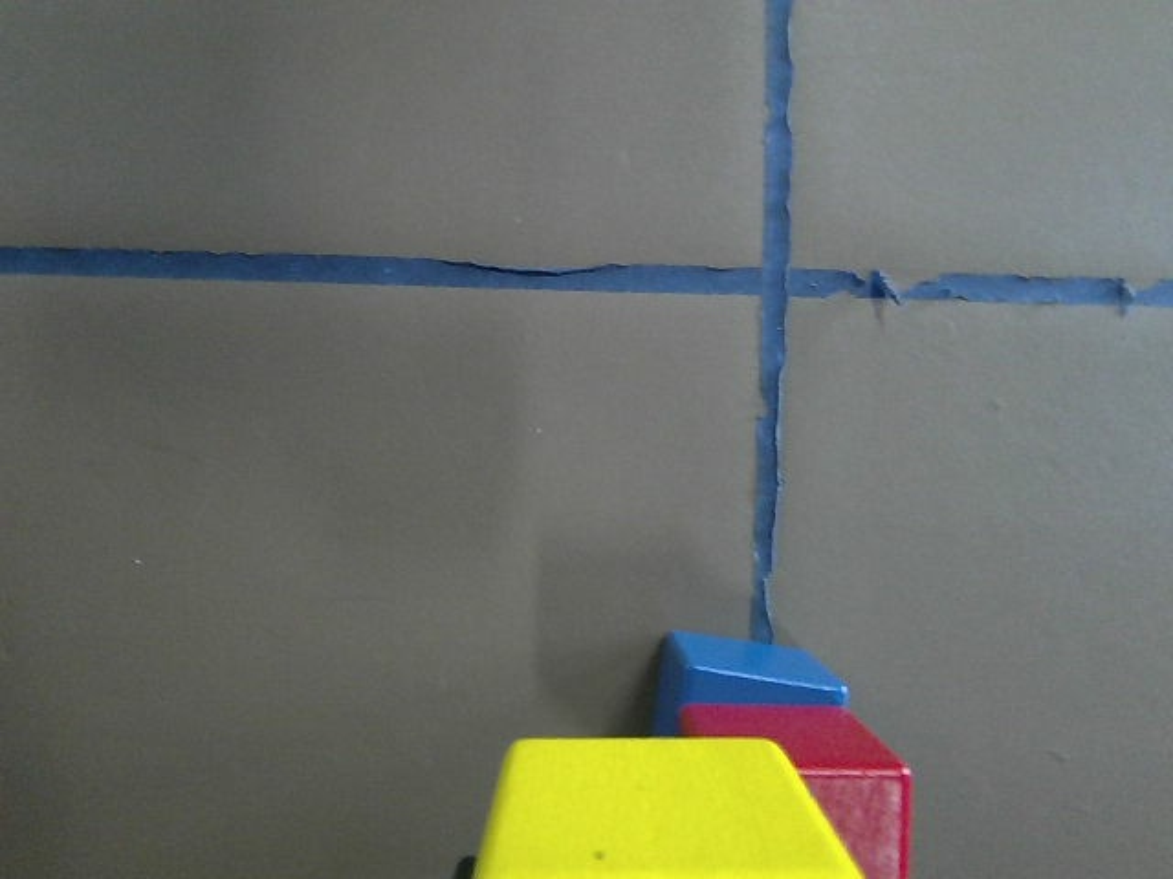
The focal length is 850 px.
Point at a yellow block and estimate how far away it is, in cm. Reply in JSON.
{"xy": [583, 806], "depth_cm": 13.5}
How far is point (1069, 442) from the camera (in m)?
0.303
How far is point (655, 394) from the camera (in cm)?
29.9
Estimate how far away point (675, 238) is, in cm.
30.0
